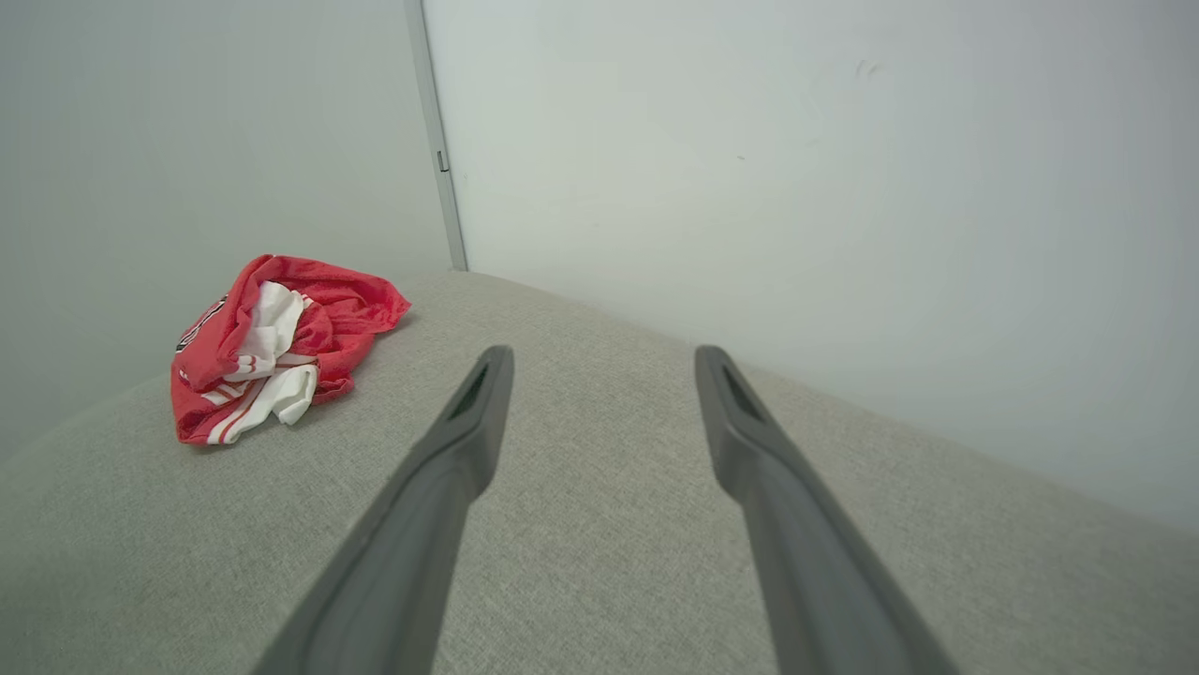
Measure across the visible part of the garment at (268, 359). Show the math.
True size ~ 19.8 cm
Edge pixels: (192, 443), (351, 270)
Size in pixels = sqrt((351 - 192)**2 + (443 - 270)**2) = 235 px
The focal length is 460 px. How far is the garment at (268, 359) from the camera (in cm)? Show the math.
Distance = focal length * true size / size in pixels = 460 * 19.8 / 235 = 38.8 cm
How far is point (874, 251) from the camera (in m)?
0.458
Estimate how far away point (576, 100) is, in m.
0.613
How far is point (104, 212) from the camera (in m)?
0.494
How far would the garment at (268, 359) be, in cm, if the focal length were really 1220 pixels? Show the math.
Distance = focal length * true size / size in pixels = 1220 * 19.8 / 235 = 102.8 cm
